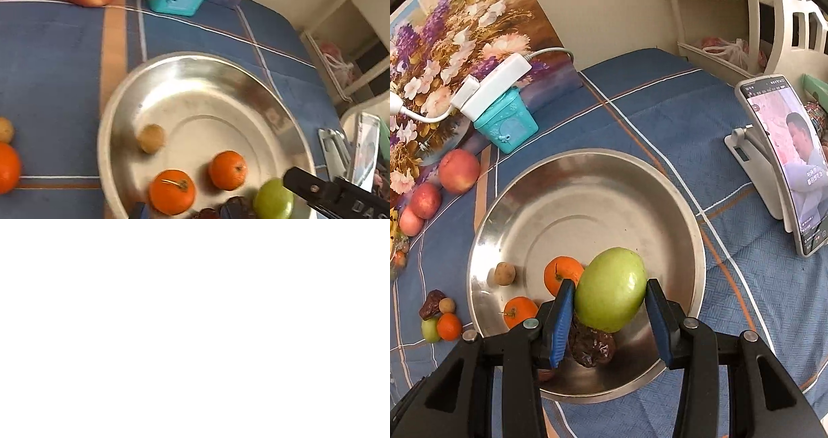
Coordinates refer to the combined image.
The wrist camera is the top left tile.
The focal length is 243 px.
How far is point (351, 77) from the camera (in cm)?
46.2
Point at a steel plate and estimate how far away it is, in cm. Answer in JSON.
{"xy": [206, 88], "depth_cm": 26.5}
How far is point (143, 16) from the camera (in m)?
0.281
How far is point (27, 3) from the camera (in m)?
0.216
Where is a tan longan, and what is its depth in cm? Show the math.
Pixel: (151, 138)
Edges: (140, 149), (161, 127)
Apparent size = √((161 - 140)² + (149 - 127)²) = 30 px
True size ≈ 2.6 cm
Distance = focal length × true size / apparent size = 243 × 2.6 / 30 = 21.1 cm
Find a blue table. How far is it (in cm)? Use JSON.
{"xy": [29, 57], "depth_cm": 19.3}
